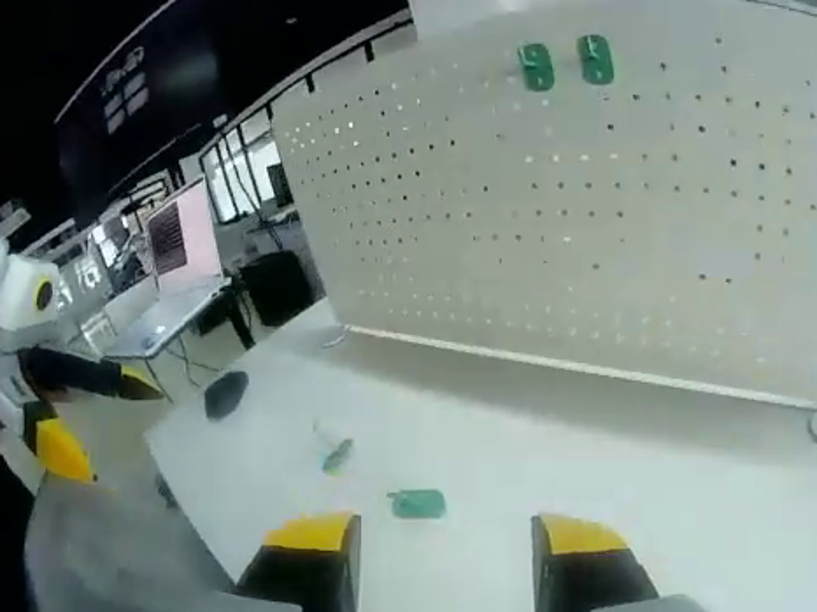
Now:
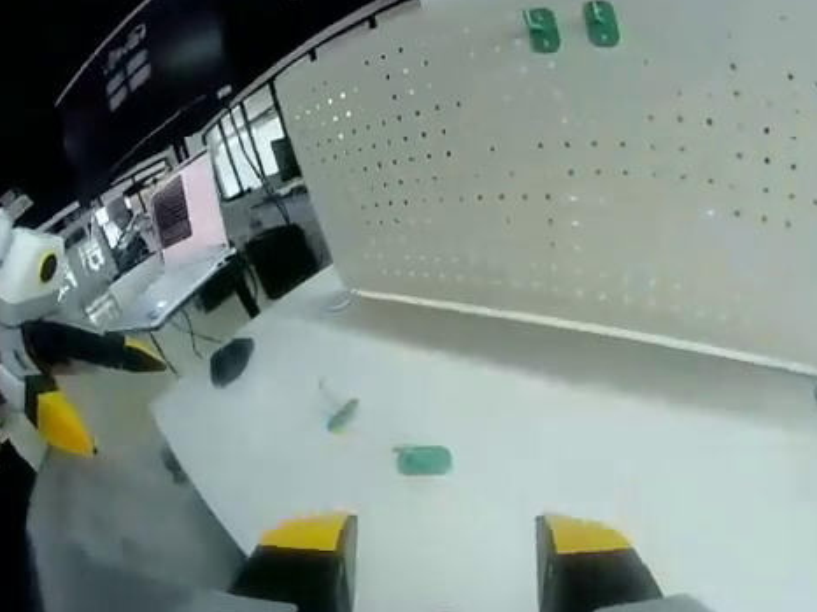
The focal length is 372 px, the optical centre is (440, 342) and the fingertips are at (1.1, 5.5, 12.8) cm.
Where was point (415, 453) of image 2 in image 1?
[409, 496]
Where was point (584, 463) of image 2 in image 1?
[578, 504]
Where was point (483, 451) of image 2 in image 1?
[477, 493]
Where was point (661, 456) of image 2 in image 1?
[655, 496]
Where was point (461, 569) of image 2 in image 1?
[455, 609]
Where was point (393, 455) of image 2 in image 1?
[388, 498]
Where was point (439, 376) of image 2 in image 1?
[430, 415]
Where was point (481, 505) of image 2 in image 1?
[475, 548]
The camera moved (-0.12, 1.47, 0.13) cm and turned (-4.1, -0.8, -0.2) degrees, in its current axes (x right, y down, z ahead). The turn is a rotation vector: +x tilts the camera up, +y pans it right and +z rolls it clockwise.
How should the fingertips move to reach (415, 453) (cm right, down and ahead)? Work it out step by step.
In image 1: (409, 496)
Lens distortion: too large to triangulate
Estimated depth ≈ 29.7 cm
Right of the camera ≈ -2.1 cm
Down from the camera ≈ 9.1 cm
From the fingertips = (right, down, depth) - fingertips = (-2.1, 9.1, 29.7) - (1.1, 5.5, 12.8) = (-3.2, 3.6, 16.9) cm
Between the fingers? no
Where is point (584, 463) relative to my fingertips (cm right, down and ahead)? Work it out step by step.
In image 1: (578, 504)
Lens distortion: too large to triangulate
Estimated depth ≈ 26.3 cm
Right of the camera ≈ 11.2 cm
Down from the camera ≈ 9.4 cm
From the fingertips = (right, down, depth) - fingertips = (11.2, 9.4, 26.3) - (1.1, 5.5, 12.8) = (10.1, 3.9, 13.5) cm
Between the fingers? no
